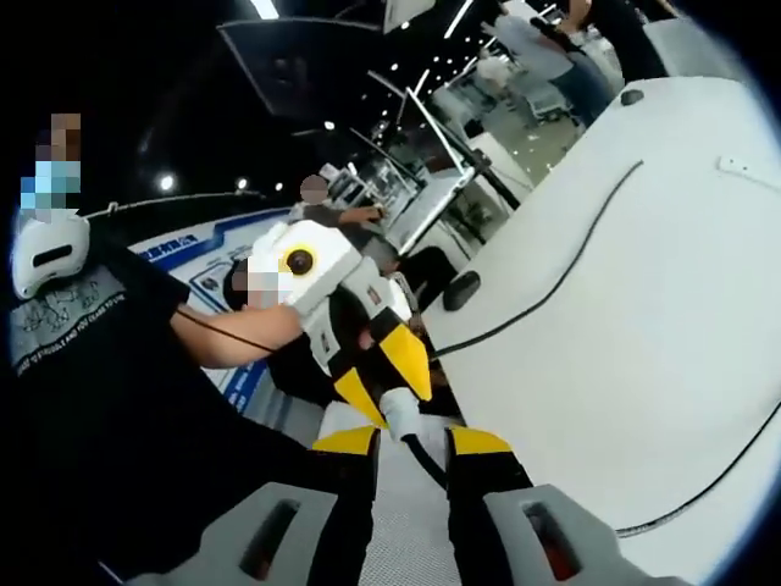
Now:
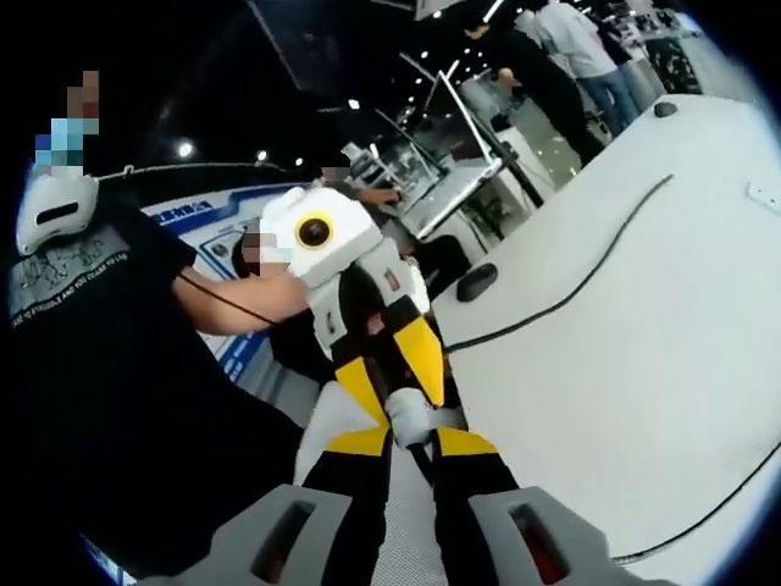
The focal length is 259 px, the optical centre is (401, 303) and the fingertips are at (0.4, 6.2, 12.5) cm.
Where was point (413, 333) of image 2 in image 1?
[396, 339]
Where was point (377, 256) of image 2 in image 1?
[359, 276]
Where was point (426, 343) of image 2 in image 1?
[409, 346]
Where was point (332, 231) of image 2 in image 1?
[316, 259]
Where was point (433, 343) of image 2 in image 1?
[417, 345]
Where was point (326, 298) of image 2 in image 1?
[318, 321]
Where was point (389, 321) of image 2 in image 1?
[376, 333]
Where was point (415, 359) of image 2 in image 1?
[401, 361]
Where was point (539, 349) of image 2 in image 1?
[526, 346]
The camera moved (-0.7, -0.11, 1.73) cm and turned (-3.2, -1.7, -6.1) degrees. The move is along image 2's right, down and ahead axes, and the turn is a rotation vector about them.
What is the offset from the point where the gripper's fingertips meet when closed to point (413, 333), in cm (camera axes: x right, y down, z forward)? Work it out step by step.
In image 1: (396, 339)
Lens distortion: small
Corrected for the turn = (396, 339) rotated by (3.2, 1.7, 6.1) degrees = (401, 324)
Shift in x = 401 - 413 = -12 px
Pixels from centre = 401 - 401 = 0 px
Depth = (focal length * move right - pixels from centre * move ahead) / shift = (259 * (-0.7) - 0 * 1.73) / (-12) = (-181.3 - 0) / (-12) = -181.3 / (-12) = 15.1 cm
Right of the camera = (x - centre x) * depth / focal length = (413 - 401) * 15.1 / 259 = 0.7 cm
Down from the camera = (y - centre y) * depth / focal length = (333 - 303) * 15.1 / 259 = 1.7 cm
Offset = (right, down, depth) - fingertips = (0.7, 1.7, 15.1) - (0.4, 6.2, 12.5) = (0.3, -4.5, 2.6) cm
Between the fingers? no
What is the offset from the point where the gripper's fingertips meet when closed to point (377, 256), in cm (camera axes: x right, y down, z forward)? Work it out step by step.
In image 1: (359, 276)
Lens distortion: small
Corrected for the turn = (359, 276) rotated by (3.2, 1.7, 6.1) degrees = (370, 258)
Shift in x = 370 - 377 = -7 px, too small to triangulate
Estimated depth: about 19.2 cm
Right of the camera = (x - centre x) * depth / focal length = (377 - 401) * 19.2 / 259 = -1.8 cm
Down from the camera = (y - centre y) * depth / focal length = (256 - 303) * 19.2 / 259 = -3.5 cm
Offset = (right, down, depth) - fingertips = (-1.8, -3.5, 19.2) - (0.4, 6.2, 12.5) = (-2.2, -9.7, 6.7) cm
Between the fingers? no
